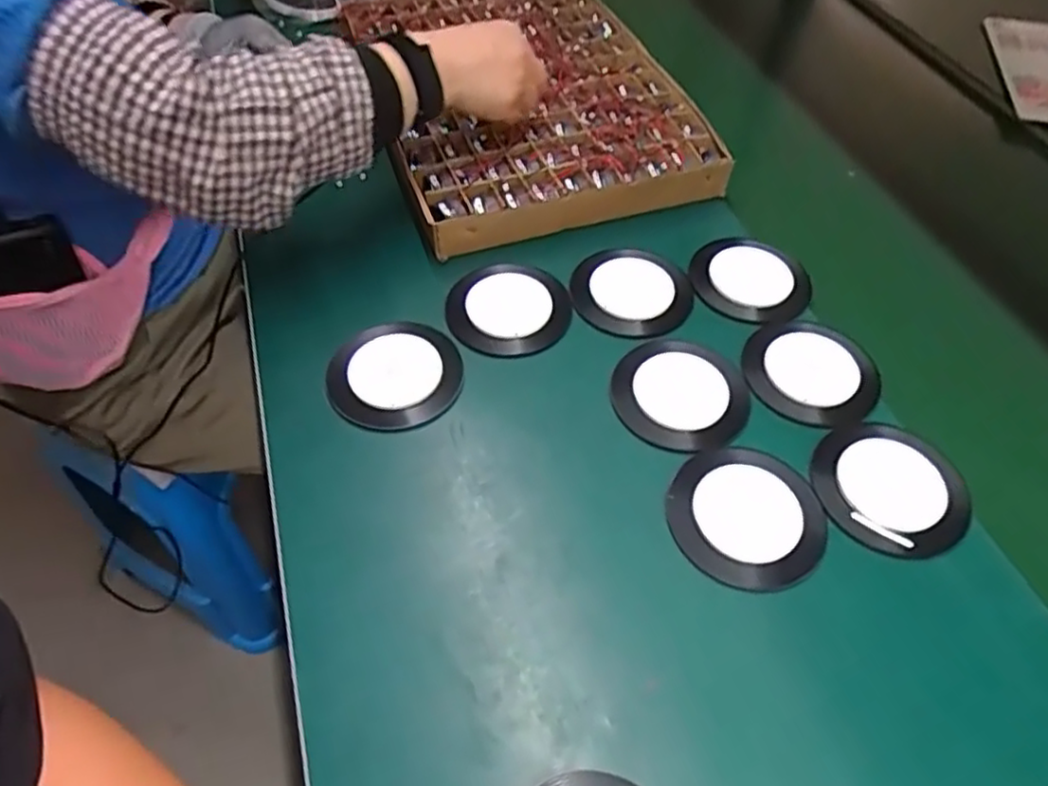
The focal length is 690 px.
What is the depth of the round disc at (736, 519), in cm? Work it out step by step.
Edge pixels: (666, 519), (826, 519)
Physical size ≈ 10.6 cm
Size in pixels = 826 − 666 = 160 px
Depth = focal length × physical size / size in pixels = 690 × 10.6 / 160 = 45.7 cm
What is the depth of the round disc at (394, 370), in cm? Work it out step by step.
Edge pixels: (325, 378), (462, 378)
Physical size ≈ 10.4 cm
Size in pixels = 462 − 325 = 137 px
Depth = focal length × physical size / size in pixels = 690 × 10.4 / 137 = 52.4 cm
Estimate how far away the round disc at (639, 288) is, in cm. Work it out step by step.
Edge pixels: (570, 293), (693, 294)
Physical size ≈ 10.3 cm
Size in pixels = √((693 − 570)² + (294 − 293)²) = 123 px
Depth = focal length × physical size / size in pixels = 690 × 10.3 / 123 = 57.8 cm
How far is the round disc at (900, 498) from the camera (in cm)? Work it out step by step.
Edge pixels: (813, 488), (968, 489)
Physical size ≈ 10.4 cm
Size in pixels = √((968 − 813)² + (489 − 488)²) = 155 px
Depth = focal length × physical size / size in pixels = 690 × 10.4 / 155 = 46.3 cm
